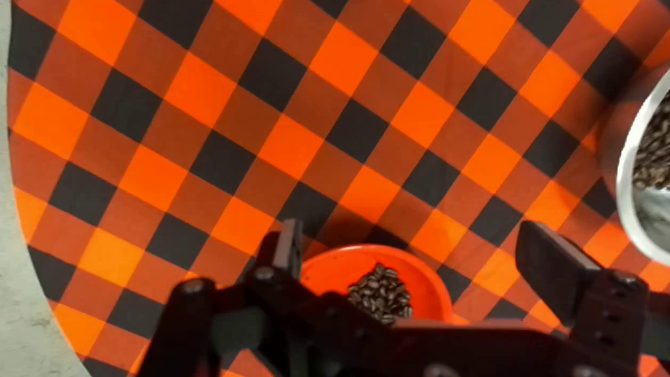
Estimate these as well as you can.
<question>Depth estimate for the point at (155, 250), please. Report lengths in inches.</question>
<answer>about 13.0 inches</answer>
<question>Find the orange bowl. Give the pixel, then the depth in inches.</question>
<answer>(428, 294), 13.4 inches</answer>
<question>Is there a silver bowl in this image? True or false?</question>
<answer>true</answer>
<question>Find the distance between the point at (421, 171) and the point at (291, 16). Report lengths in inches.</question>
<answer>about 6.4 inches</answer>
